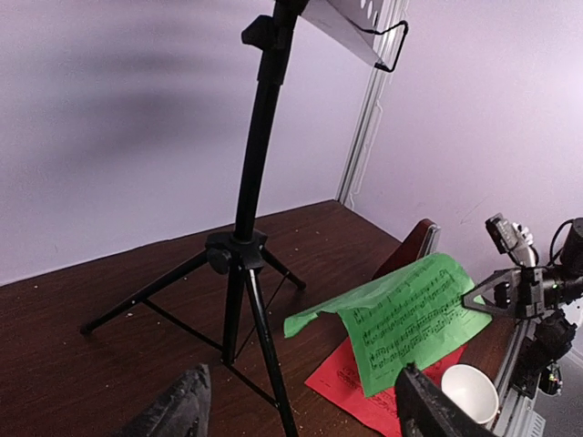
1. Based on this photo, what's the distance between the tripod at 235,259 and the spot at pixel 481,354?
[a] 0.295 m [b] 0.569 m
b
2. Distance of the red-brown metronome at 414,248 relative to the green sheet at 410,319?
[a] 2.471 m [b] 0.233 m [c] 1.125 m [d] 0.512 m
b
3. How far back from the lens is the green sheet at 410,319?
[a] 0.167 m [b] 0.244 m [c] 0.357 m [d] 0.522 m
c
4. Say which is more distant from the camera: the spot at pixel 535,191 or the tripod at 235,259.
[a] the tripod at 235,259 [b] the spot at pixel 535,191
b
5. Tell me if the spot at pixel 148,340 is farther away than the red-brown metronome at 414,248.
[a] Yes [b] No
b
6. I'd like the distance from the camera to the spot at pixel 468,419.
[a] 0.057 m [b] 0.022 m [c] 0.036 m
a
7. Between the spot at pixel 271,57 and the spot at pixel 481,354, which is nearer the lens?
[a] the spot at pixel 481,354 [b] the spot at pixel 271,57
b
